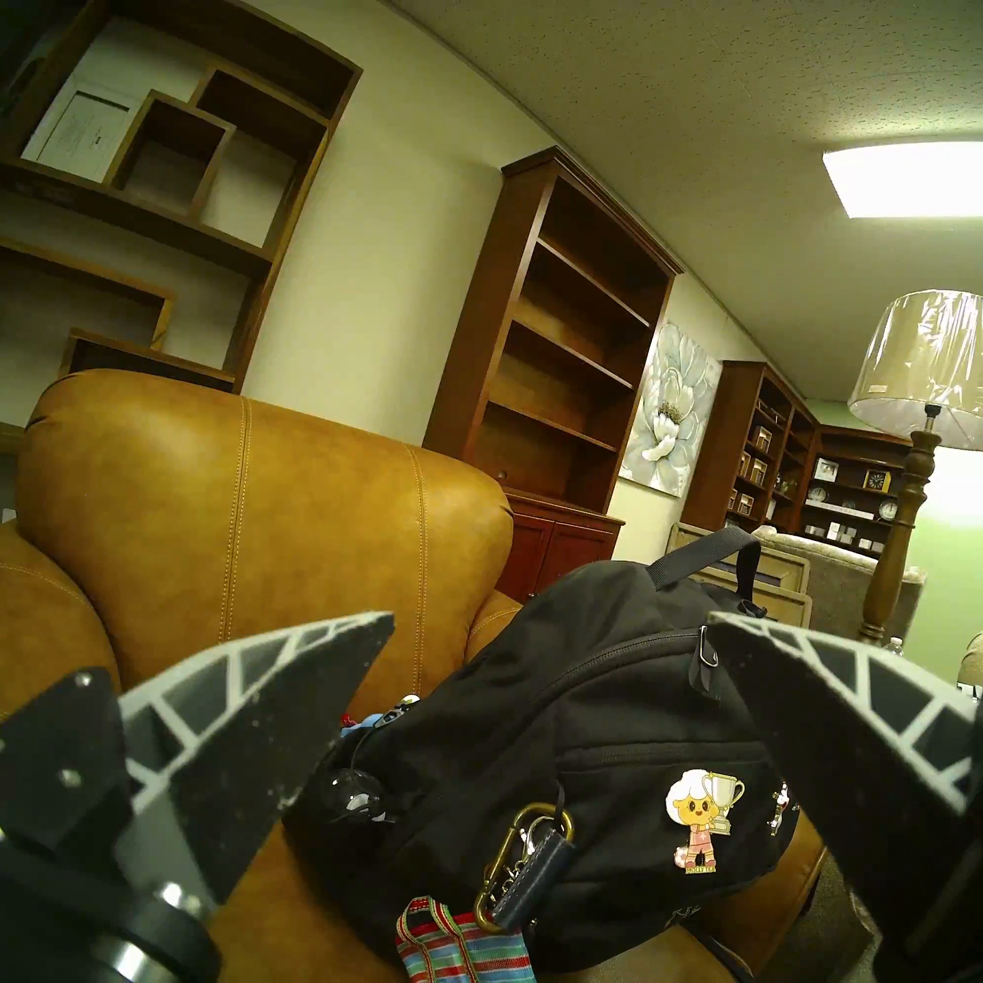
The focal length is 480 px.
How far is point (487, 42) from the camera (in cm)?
158.7
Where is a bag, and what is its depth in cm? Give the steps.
Pixel: (600, 701)
Edge pixels: (496, 638), (656, 934)
Span in pixels = √((656 − 496)² + (934 − 638)²) = 336 px
True span ≈ 19.4 cm
Distance from the camera = focal length × true span / span in pixels = 480 × 19.4 / 336 = 27.7 cm
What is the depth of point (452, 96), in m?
1.710
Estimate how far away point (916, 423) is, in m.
1.038
